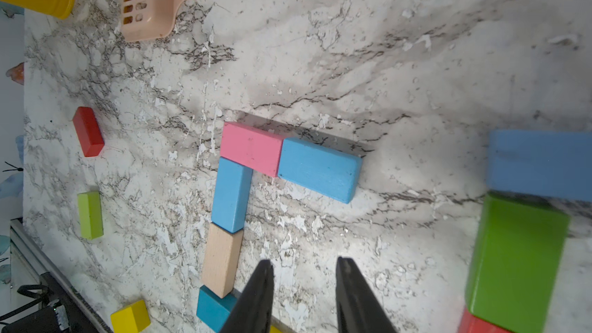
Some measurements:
What's the along-axis gap between the gripper tips and the light blue block at <559, 161>? A rough figure will do. Tell me briefly. 3 cm.
need to line up on the light blue block at <559, 161>, how much each way
A rough figure will do. Tell me briefly. 12 cm right and 3 cm up should do it.
How far ahead of the fingertips, along the approach axis, is the red block at <88, 131>? A rough figure will do. Tell me briefly. 22 cm or so.
In which direction and by how much should the end effector translate sideways to align with the green wooden brick at <523, 231>? A rough figure will do. Tell me briefly. Looks like 11 cm right.
left or right for the red block at <88, 131>
Tell me briefly. From what I can see, left.
How far is it, along the gripper's heading, from the fingertips to the green wooden brick at <523, 231>? A rough figure will do. Tell me briefly. Around 2 cm to go.
